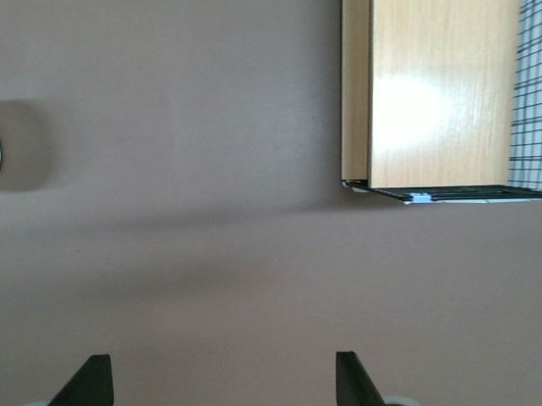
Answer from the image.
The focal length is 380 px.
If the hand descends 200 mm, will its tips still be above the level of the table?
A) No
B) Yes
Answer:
B)
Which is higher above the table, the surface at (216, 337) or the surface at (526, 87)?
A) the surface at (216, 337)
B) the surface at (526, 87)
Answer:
B)
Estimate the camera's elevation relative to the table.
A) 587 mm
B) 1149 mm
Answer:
A)
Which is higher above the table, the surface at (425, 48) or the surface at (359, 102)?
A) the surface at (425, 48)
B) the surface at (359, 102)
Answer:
A)
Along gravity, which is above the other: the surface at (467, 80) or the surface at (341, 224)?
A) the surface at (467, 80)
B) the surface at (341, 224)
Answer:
A)
